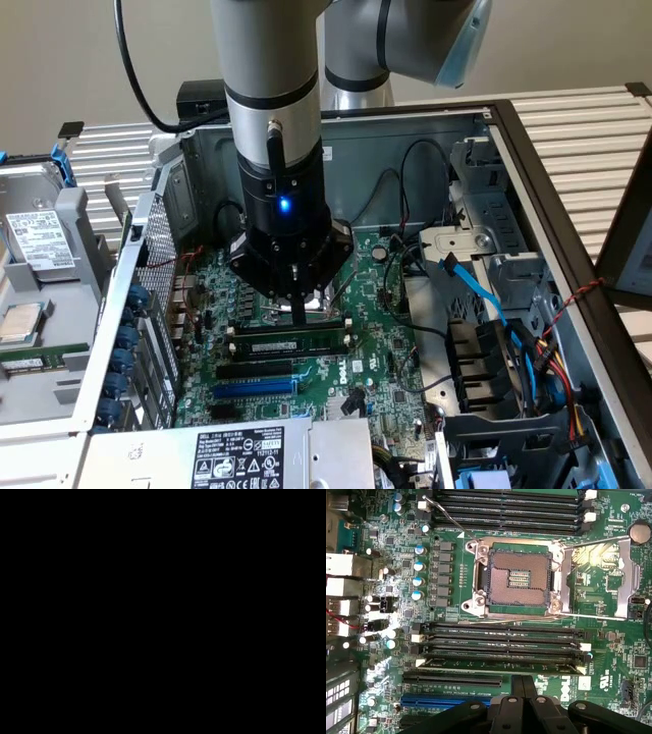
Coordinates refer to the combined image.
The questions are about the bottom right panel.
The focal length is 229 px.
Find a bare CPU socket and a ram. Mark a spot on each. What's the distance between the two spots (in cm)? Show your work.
Bare CPU socket: pixel (517, 581), depth ≈ 21.6 cm
Ram: pixel (499, 664), depth ≈ 20.1 cm
Offset in the image plane ≈ 7.6 cm
Depth offset = 21.6 - 20.1 = 1.5 cm
Straight-line distance = √(offset in the image plane² + depth offset²) = √(7.6² + 1.5²) = 7.7 cm
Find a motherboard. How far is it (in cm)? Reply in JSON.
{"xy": [609, 676], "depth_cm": 21.6}
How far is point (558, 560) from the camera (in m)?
0.212
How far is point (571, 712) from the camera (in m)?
0.098
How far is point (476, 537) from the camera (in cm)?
21.5
